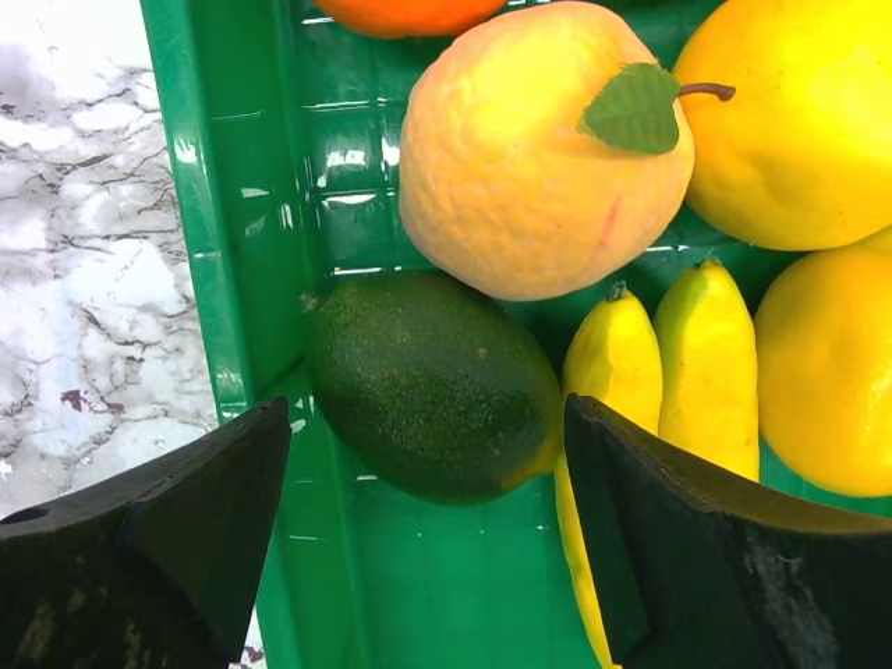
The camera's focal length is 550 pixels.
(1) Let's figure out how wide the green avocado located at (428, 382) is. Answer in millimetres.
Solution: Just about 63 millimetres.
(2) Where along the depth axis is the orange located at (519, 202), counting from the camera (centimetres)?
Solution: The orange located at (519, 202) sits about 12.1 centimetres away.
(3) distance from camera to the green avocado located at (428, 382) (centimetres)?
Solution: It's about 14.7 centimetres away.
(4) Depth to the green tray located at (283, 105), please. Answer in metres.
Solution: It's about 0.179 metres away.
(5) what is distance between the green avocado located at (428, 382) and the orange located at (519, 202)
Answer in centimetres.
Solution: Around 5.4 centimetres, point to point.
